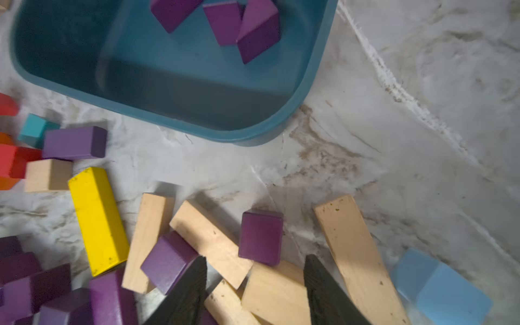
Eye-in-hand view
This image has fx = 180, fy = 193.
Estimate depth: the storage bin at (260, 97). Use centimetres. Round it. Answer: 17 cm
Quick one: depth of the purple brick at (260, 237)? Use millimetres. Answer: 128 mm
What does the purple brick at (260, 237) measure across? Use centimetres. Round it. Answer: 3 cm
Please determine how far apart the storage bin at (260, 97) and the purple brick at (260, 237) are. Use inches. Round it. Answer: 4 in
